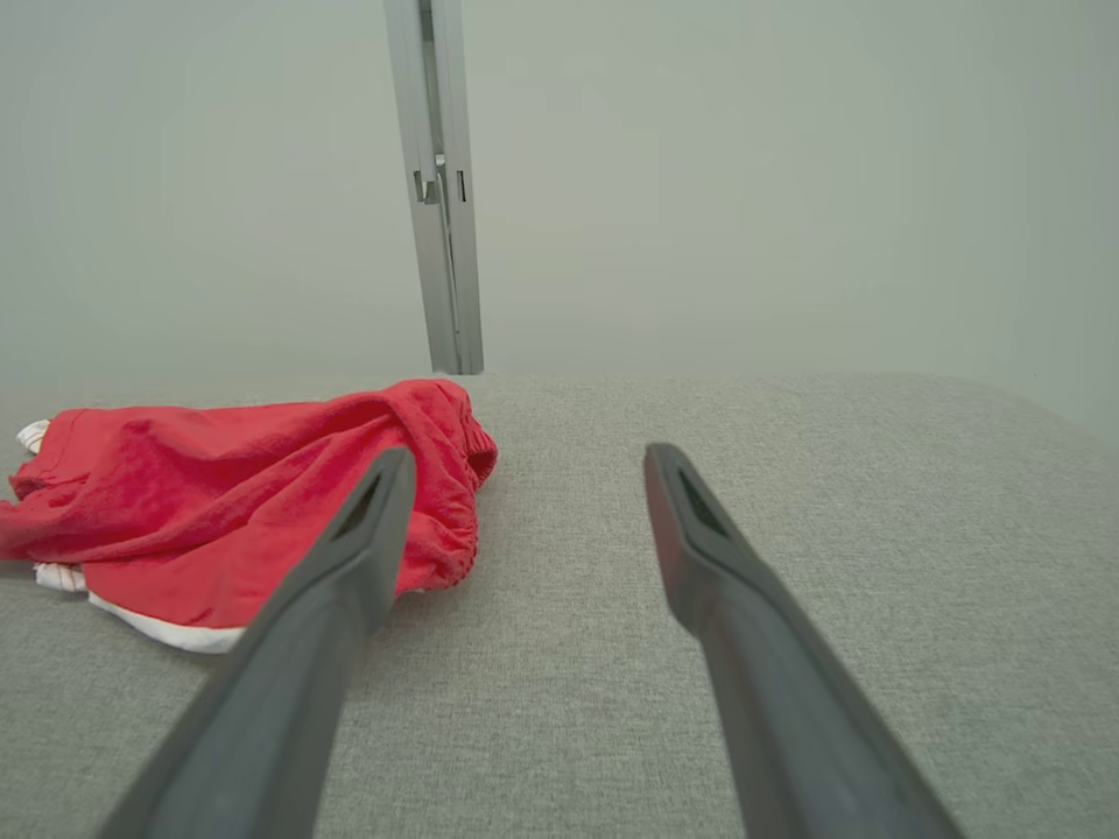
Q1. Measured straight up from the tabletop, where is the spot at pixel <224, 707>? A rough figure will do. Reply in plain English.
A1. Its height is 148 mm.

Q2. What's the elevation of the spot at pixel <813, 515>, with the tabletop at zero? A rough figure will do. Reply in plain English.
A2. It's 0 mm up.

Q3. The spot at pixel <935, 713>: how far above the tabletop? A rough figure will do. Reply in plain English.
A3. It's 0 mm up.

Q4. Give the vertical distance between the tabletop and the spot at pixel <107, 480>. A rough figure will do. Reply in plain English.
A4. Its height is 51 mm.

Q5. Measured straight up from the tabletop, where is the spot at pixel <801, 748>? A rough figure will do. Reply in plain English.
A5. It's 144 mm up.

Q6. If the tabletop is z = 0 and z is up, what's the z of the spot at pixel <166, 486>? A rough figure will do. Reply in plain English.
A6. Its height is 42 mm.

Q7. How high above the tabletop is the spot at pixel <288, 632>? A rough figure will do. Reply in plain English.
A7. Its height is 147 mm.

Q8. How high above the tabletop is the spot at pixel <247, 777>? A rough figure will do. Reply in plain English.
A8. Its height is 147 mm.

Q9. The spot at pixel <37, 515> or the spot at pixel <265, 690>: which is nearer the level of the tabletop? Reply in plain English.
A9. The spot at pixel <37, 515> is lower.

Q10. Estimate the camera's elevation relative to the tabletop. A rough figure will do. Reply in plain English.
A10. The camera is at 203 mm.

